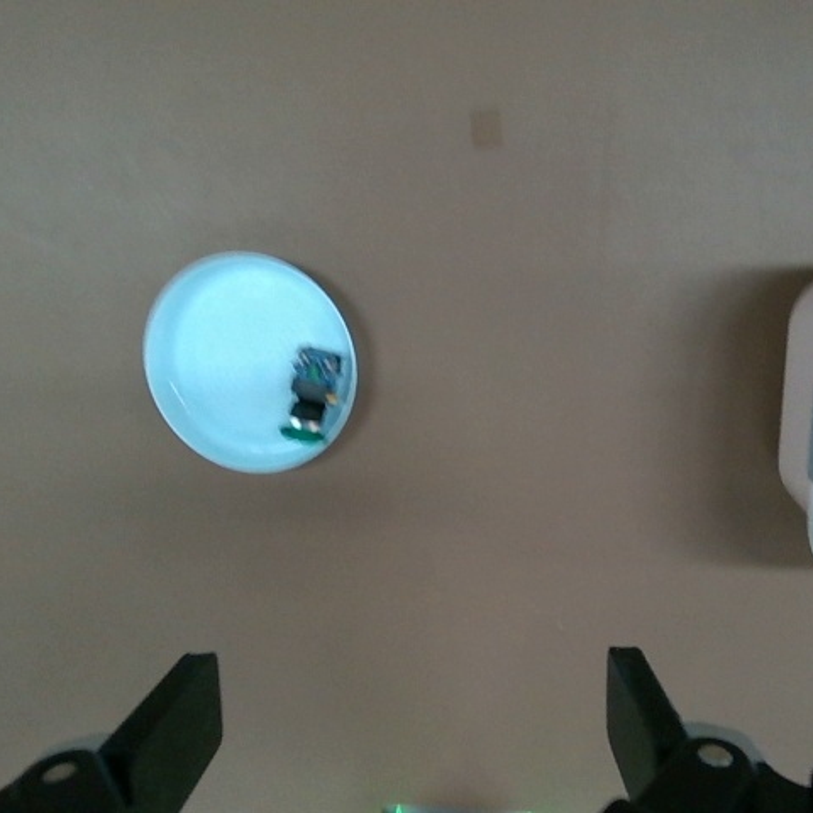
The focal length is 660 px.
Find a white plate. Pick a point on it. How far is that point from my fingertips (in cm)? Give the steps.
Where the fingertips would meet: pixel (417, 662), depth ≈ 16.4 cm
White plate: pixel (229, 326), depth ≈ 56.2 cm
Forward = object depth - fingertip depth = 56.2 - 16.4 = 39.8 cm
Right of the fingertips ≈ -18.7 cm
Down from the fingertips ≈ -13.8 cm
Total distance = √(forward² + right² + down²) = √(39.8² + (-18.7)² + (-13.8)²) = 46.1 cm
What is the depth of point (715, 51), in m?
0.483
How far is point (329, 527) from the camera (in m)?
0.595
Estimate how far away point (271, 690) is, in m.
0.638
